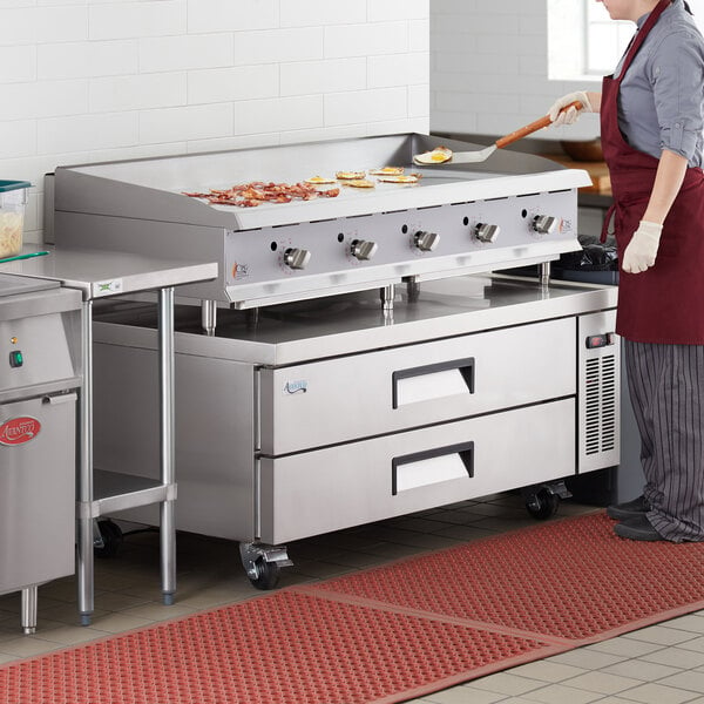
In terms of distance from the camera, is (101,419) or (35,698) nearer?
(35,698)

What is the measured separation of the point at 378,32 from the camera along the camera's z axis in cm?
896

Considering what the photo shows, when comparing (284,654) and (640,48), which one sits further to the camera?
(640,48)

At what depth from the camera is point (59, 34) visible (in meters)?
7.55

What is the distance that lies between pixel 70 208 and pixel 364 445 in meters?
1.09

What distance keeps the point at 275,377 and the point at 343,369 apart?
1.02ft

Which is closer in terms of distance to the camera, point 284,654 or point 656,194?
point 284,654

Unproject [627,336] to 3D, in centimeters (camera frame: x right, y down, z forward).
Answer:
(82, -5, 771)

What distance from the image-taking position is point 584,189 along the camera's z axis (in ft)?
43.8

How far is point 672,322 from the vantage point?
753 cm

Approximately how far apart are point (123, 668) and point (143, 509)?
1266 mm

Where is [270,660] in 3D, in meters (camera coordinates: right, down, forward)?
(-0.19, 0.73, 6.11)

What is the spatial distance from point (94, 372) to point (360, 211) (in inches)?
35.2

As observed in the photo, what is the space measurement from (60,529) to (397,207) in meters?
1.51

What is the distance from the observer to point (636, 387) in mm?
7784

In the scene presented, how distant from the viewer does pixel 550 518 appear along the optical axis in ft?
26.8

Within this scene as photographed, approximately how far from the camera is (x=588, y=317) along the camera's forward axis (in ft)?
26.3

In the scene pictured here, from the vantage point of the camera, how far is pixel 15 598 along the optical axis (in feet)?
22.7

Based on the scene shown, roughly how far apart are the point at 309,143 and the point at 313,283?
4.43 feet

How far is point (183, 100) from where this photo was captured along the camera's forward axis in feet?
26.6

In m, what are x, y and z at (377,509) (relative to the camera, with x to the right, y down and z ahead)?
(0.07, 0.44, 7.24)
